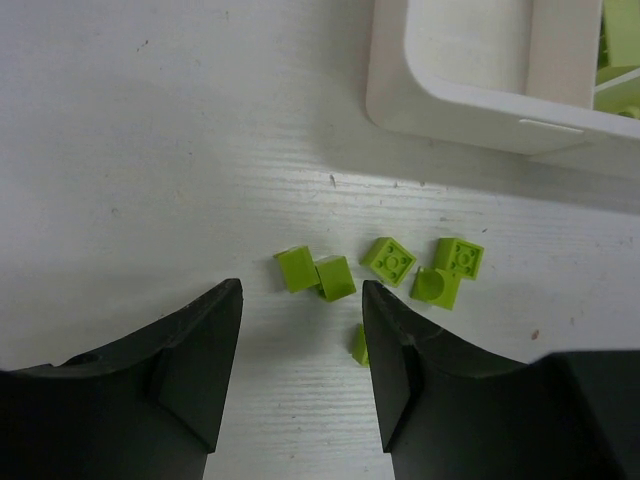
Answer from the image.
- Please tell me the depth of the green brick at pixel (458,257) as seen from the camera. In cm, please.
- Somewhere near 17 centimeters.
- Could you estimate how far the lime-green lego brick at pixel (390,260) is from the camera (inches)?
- That's 7 inches.
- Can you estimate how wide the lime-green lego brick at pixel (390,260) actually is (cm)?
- roughly 2 centimeters
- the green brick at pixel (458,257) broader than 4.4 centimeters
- no
